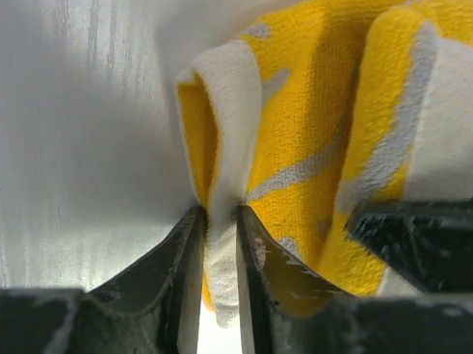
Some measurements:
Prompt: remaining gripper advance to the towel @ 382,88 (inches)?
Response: 0.4

